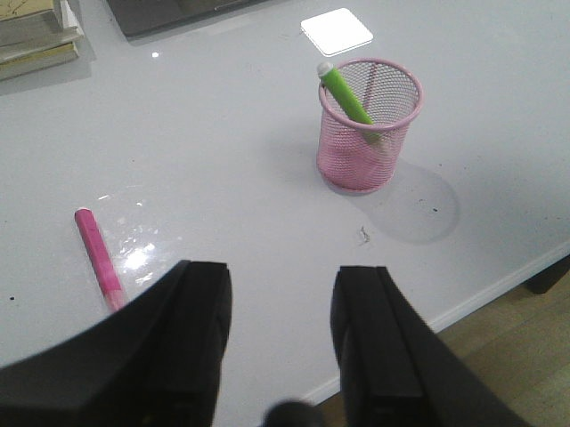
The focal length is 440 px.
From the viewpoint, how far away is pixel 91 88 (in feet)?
1.735

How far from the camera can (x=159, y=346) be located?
8.3 cm

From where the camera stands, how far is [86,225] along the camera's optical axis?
40.1cm

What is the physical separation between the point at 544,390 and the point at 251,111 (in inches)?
40.75

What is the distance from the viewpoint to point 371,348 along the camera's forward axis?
8.3cm

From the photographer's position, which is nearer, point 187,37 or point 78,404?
point 78,404

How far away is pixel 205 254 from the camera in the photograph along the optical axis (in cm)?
40.0

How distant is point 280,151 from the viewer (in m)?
0.468

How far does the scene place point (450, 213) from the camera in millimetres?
421

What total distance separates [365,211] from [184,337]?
1.153 ft

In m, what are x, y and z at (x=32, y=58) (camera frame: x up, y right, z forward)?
(0.165, -0.309, 0.537)

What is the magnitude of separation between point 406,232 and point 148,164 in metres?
0.272

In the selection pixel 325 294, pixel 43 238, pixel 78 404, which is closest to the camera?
pixel 78 404

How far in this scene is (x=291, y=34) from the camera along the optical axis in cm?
58.3

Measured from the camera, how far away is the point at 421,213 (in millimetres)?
421

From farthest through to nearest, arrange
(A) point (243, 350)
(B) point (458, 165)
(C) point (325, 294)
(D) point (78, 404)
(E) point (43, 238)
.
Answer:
(B) point (458, 165) > (E) point (43, 238) > (C) point (325, 294) > (A) point (243, 350) > (D) point (78, 404)

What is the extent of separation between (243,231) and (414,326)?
1.082ft

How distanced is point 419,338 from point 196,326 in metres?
0.044

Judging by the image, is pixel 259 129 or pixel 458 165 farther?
pixel 259 129

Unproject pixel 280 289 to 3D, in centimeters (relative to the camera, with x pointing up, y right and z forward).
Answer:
(-8.3, -0.4, 38.0)

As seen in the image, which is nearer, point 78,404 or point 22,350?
point 78,404

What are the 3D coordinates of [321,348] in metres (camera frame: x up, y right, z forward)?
(-0.124, 0.029, 0.352)

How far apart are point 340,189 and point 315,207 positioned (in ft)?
0.108
